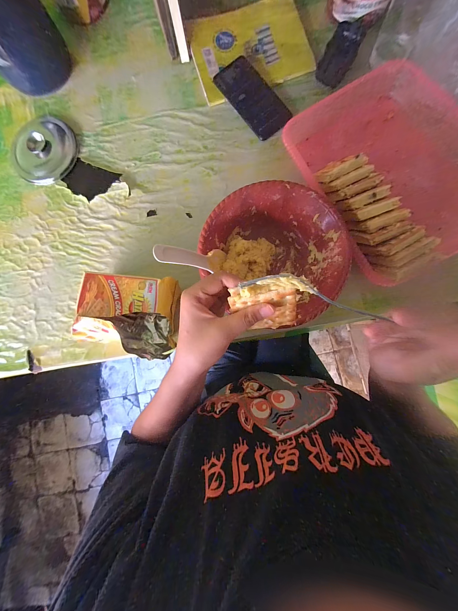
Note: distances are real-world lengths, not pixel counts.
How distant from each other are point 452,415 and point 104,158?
90.8 centimetres

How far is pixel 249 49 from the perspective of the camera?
401mm

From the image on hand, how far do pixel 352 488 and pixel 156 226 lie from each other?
0.562m

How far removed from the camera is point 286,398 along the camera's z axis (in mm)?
275

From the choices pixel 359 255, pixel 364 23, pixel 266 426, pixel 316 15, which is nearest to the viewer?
pixel 266 426

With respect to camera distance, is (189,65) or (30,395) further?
(30,395)

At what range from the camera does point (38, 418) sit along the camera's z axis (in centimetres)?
118.9

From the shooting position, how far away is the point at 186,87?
407 millimetres

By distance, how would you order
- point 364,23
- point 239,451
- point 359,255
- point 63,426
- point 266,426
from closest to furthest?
point 239,451 < point 266,426 < point 359,255 < point 364,23 < point 63,426

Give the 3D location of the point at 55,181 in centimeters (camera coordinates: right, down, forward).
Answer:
(-34.1, -24.5, 41.4)

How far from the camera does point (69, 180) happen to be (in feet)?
1.341

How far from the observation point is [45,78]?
40.3 centimetres

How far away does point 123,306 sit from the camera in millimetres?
321

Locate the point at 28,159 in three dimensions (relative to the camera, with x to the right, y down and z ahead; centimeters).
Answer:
(-39.7, -29.1, 41.6)

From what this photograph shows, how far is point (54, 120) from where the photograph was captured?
1.371 feet

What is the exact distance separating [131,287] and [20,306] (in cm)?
25.9

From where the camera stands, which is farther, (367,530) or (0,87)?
(0,87)

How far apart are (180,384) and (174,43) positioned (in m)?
0.581

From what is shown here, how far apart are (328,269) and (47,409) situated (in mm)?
1552

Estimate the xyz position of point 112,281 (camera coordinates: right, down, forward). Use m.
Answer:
(-0.177, -0.039, 0.328)

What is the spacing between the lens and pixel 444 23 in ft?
1.062

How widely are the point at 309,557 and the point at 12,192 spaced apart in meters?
0.834
